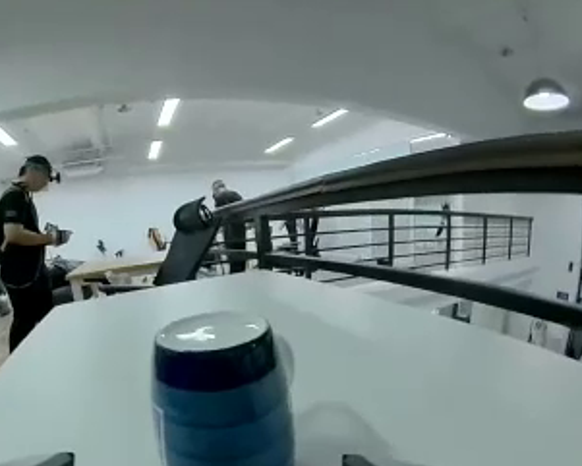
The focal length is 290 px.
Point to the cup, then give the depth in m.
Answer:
(223, 416), 0.098 m

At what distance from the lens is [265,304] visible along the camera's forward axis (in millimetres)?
500

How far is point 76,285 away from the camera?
138.1cm

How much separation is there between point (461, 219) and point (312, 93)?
357.0cm

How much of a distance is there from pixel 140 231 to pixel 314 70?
4.509 meters

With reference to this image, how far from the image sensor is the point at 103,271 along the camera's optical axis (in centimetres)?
142.4

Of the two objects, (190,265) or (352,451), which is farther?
(190,265)

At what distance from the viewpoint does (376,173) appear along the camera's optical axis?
2.103 feet

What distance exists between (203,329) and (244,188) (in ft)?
23.190

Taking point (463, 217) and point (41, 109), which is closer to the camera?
point (41, 109)

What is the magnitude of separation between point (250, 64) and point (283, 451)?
321.4cm

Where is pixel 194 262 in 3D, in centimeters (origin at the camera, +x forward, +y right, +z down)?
(133.9, -45.4, 12.6)

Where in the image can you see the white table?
(497, 389)

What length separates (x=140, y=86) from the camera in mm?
2291

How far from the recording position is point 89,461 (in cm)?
11.9

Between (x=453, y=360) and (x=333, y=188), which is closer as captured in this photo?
(x=453, y=360)

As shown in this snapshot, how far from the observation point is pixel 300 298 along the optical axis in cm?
52.9

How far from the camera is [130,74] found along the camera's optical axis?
7.324ft

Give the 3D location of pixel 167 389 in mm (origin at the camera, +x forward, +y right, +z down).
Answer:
(100, -49, 63)
